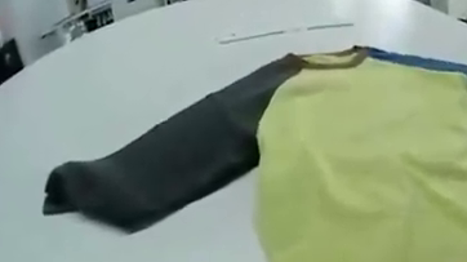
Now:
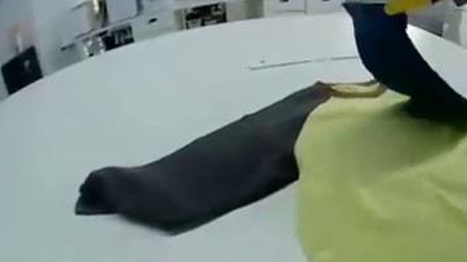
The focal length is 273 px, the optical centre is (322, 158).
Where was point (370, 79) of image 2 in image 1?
[346, 48]
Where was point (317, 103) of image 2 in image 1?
[287, 77]
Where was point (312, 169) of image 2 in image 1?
[275, 153]
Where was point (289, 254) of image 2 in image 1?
[246, 251]
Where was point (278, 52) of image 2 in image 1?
[251, 24]
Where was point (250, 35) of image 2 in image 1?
[226, 8]
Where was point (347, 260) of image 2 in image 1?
[309, 257]
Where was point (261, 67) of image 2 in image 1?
[232, 41]
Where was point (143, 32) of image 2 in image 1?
[123, 12]
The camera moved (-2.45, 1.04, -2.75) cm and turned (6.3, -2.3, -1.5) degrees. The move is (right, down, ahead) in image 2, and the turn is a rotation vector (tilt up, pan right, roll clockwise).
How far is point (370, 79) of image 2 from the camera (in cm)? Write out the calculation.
In image 1: (346, 48)
Lens distortion: too large to triangulate
Depth by eye ≈ 50.4 cm
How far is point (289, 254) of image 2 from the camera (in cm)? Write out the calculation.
In image 1: (246, 251)
Lens distortion: too large to triangulate
Depth by eye ≈ 21.2 cm
